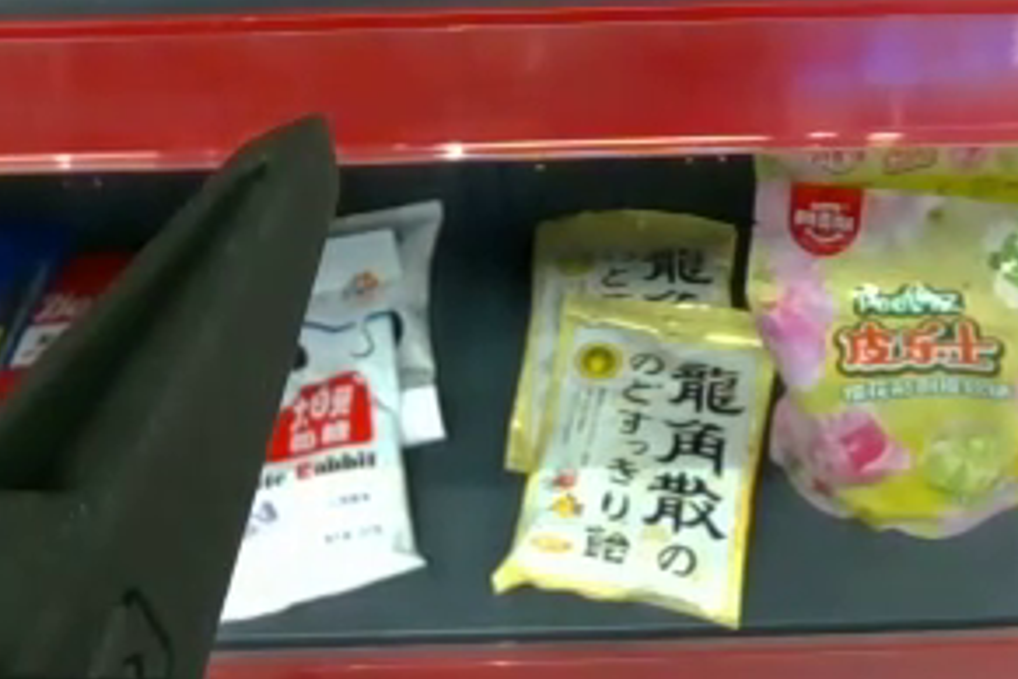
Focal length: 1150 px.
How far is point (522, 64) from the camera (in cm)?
29.7
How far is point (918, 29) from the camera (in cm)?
29.5
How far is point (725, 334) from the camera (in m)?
0.709
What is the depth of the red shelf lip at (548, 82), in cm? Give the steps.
Real span ≈ 3.9 cm
Opposite edges: (546, 10), (551, 157)
Span in the image = √((551 - 546)² + (157 - 10)²) = 147 px
Distance = focal length × real span / span in the image = 1150 × 3.9 / 147 = 30.5 cm
